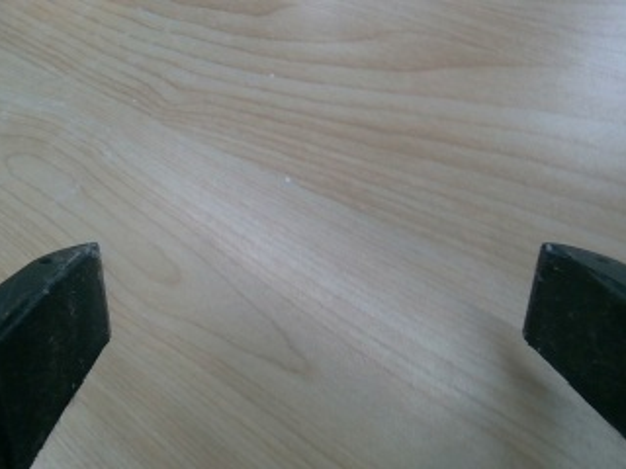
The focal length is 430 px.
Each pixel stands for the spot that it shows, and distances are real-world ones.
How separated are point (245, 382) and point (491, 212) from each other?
0.085 metres

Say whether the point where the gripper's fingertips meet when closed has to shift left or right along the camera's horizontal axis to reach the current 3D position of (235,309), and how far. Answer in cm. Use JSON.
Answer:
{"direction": "left", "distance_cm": 2.3}

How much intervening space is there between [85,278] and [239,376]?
49mm

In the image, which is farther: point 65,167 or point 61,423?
point 65,167

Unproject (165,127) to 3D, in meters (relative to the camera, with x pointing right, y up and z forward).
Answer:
(-0.058, 0.042, 0.163)

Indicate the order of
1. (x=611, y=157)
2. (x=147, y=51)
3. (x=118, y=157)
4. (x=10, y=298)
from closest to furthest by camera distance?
1. (x=10, y=298)
2. (x=611, y=157)
3. (x=118, y=157)
4. (x=147, y=51)

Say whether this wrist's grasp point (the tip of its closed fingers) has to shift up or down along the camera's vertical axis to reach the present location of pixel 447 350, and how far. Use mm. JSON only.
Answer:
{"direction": "down", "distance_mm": 23}

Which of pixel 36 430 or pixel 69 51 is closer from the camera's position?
pixel 36 430

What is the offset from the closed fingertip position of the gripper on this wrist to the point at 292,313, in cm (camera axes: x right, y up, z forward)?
(-0.6, -1.6, 0.6)

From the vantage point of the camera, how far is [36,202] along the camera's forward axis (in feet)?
0.498

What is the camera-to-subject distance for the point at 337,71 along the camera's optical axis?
0.166 meters

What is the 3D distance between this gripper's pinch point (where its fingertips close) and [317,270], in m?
0.012

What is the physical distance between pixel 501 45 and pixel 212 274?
13.4 cm

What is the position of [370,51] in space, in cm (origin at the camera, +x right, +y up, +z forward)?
(2.3, 7.2, 17.0)

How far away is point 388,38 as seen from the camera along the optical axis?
0.173 m

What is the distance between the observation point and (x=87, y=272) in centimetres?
8.1

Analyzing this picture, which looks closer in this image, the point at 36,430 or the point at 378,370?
the point at 36,430

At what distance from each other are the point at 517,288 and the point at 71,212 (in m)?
0.146

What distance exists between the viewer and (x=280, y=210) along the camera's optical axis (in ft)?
0.448

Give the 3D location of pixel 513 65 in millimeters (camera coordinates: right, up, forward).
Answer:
(71, 60, 156)

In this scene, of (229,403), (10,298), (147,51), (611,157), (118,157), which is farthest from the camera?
(147,51)

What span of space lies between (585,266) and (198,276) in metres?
0.097

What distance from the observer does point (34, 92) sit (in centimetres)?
18.7

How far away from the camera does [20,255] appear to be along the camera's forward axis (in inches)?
5.52

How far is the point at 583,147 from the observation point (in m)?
0.135

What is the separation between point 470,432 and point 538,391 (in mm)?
19

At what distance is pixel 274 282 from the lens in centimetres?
12.4
